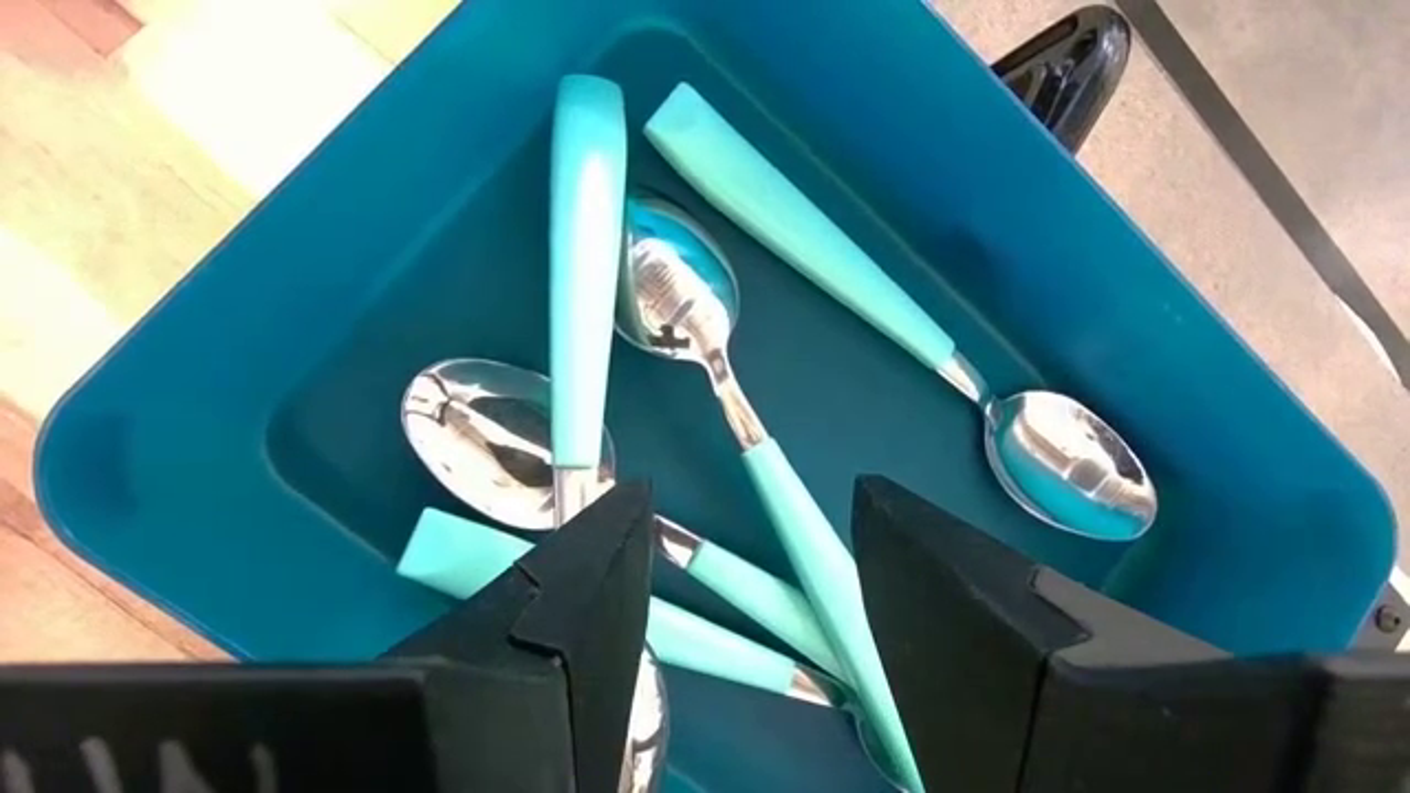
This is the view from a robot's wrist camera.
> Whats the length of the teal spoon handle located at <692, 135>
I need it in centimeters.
About 11.0 cm
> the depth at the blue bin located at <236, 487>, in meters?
About 0.171 m
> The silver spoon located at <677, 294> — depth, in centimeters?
About 19.5 cm
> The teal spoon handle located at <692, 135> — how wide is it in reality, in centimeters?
About 1.6 cm
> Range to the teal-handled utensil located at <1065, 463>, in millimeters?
About 219 mm
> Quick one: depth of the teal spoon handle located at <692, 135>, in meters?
About 0.191 m
